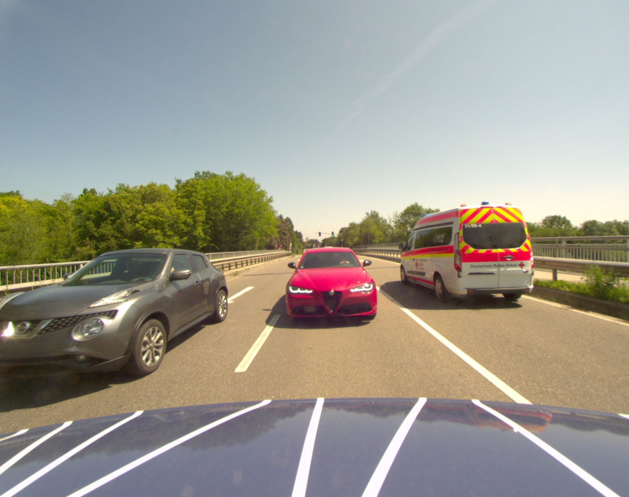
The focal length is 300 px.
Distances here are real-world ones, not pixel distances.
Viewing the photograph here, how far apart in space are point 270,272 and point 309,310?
43.9 feet

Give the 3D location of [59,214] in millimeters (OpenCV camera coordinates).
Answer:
(-48344, -6488, 58365)

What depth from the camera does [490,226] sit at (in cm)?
548

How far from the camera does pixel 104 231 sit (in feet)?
127

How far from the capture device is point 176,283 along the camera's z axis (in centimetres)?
448

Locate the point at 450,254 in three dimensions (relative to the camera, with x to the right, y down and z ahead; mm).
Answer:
(3068, 135, 6747)

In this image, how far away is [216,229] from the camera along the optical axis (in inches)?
2294

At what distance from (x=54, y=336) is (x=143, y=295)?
98cm

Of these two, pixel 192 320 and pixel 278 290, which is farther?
pixel 278 290

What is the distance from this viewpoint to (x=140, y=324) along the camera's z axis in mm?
3662

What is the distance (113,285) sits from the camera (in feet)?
17.7

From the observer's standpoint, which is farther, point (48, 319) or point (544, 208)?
point (544, 208)

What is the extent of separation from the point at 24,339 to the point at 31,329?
0.39 feet

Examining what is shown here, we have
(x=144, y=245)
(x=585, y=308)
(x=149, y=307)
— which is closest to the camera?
(x=149, y=307)

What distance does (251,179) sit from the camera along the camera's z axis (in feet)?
182

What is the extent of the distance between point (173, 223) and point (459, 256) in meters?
39.2

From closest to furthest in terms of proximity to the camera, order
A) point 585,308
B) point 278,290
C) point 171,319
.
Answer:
point 171,319 → point 585,308 → point 278,290

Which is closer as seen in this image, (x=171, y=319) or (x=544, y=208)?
(x=171, y=319)

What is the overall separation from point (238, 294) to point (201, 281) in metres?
5.27

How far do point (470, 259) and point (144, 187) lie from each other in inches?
2161

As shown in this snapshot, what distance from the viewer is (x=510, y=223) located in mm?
5412

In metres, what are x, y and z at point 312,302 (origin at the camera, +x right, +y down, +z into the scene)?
(-0.04, 0.96, 5.41)

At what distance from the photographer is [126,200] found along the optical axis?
1788 inches
